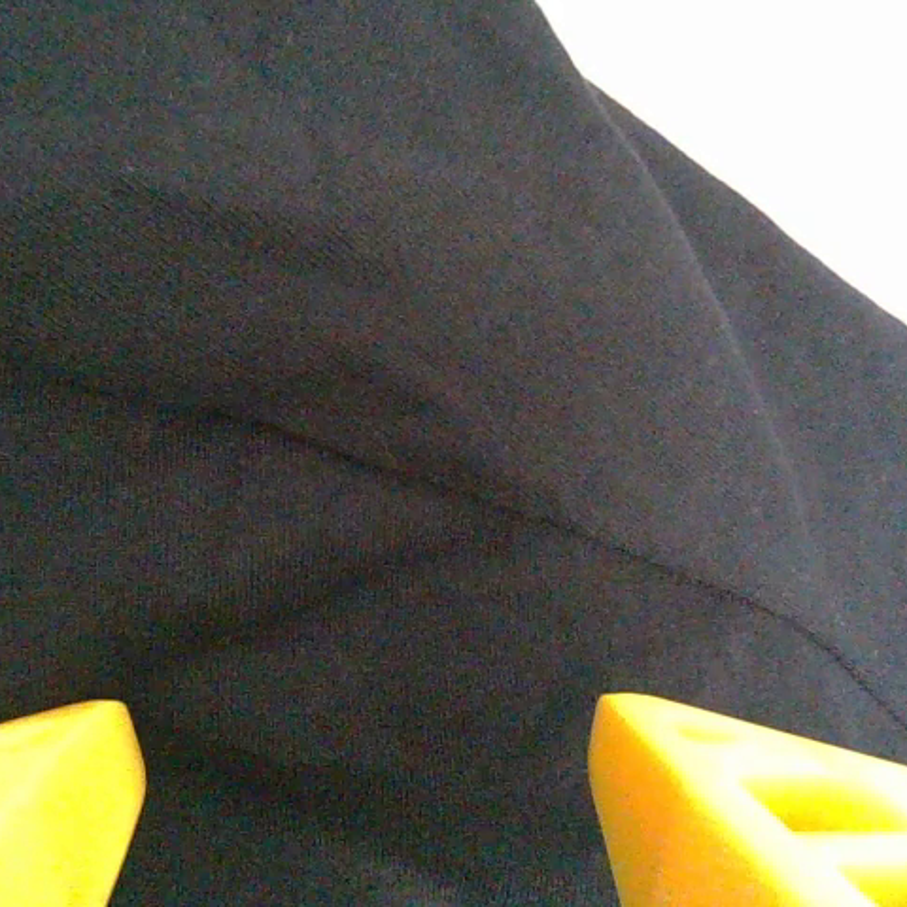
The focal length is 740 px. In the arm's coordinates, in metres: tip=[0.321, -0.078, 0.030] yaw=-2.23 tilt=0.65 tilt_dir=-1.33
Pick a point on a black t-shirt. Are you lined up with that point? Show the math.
Black t-shirt: at (325, 378)
Spot straight below the gripper: (346, 729)
Gap right in the image ≈ -0.004 m
Gap up in the image ≈ 0.045 m
Image right, in the arm's axes = (cos(yaw), sin(yaw)) = (cos(-2.23), sin(-2.23)) = (-0.612, -0.790)
Image up, in the arm's axes = (-sin(yaw), cos(yaw)) = (0.790, -0.612)
Move = gap right × image right + gap up × image up = -0.004 × (-0.612, -0.790) + 0.045 × (0.790, -0.612) = (0.038, -0.024) m
Goal = tip + move = (0.321, -0.078) + (0.038, -0.024) = (0.359, -0.102) m
Distance to move = √(0.038² + (-0.024)²) = 0.045 m
Lined up (within 0.02 m)? 0.045 ≥ 0.02, so no
